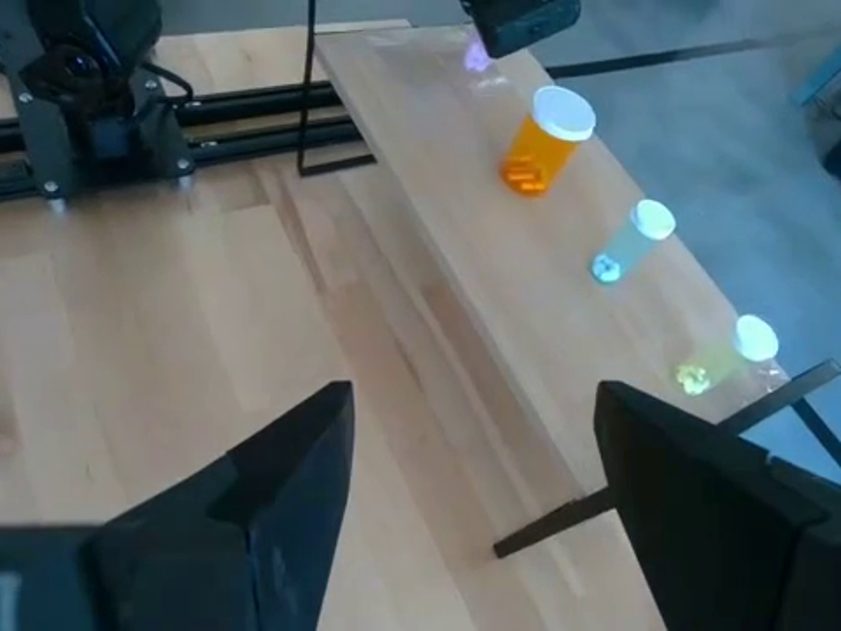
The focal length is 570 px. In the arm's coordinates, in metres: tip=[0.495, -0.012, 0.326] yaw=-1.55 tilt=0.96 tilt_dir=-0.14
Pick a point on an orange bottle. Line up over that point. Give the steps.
Orange bottle: pixel (559, 125)
Where the gripper would land: (319, 606)
Gap right in the image ≈ 0.113 m
Gap up in the image ≈ 0.263 m
Image right, in the arm's axes = (cos(yaw), sin(yaw)) = (cos(-1.55), sin(-1.55)) = (0.021, -1.000)
Image up, in the arm's axes = (-sin(yaw), cos(yaw)) = (1.000, 0.021)
Move = gap right × image right + gap up × image up = 0.113 × (0.021, -1.000) + 0.263 × (1.000, 0.021) = (0.265, -0.107) m
New position = tip + move = (0.495, -0.012) + (0.265, -0.107) = (0.760, -0.119) m
Distance to move = √(0.265² + (-0.107)²) = 0.286 m
Lined up before moving (within 0.02 m)? 0.286 ≥ 0.02, so no
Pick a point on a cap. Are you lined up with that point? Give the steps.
Cap: pixel (656, 225)
Where the gripper would land: (319, 606)
Gap right in the image ≈ 0.173 m
Gap up in the image ≈ 0.196 m
Image right, in the arm's axes = (cos(yaw), sin(yaw)) = (cos(-1.55), sin(-1.55)) = (0.021, -1.000)
Image up, in the arm's axes = (-sin(yaw), cos(yaw)) = (1.000, 0.021)
Move = gap right × image right + gap up × image up = 0.173 × (0.021, -1.000) + 0.196 × (1.000, 0.021) = (0.200, -0.169) m
New position = tip + move = (0.495, -0.012) + (0.200, -0.169) = (0.695, -0.181) m
Distance to move = √(0.200² + (-0.169)²) = 0.262 m
Lined up (within 0.02 m)? 0.262 ≥ 0.02, so no
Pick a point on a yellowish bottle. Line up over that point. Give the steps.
Yellowish bottle: pixel (719, 360)
Where the gripper would land: (319, 606)
Gap right in the image ≈ 0.217 m
Gap up in the image ≈ 0.122 m
Image right, in the arm's axes = (cos(yaw), sin(yaw)) = (cos(-1.55), sin(-1.55)) = (0.021, -1.000)
Image up, in the arm's axes = (-sin(yaw), cos(yaw)) = (1.000, 0.021)
Move = gap right × image right + gap up × image up = 0.217 × (0.021, -1.000) + 0.122 × (1.000, 0.021) = (0.127, -0.214) m
New position = tip + move = (0.495, -0.012) + (0.127, -0.214) = (0.622, -0.226) m
Distance to move = √(0.127² + (-0.214)²) = 0.249 m
Lined up before moving (within 0.02 m)? 0.249 ≥ 0.02, so no
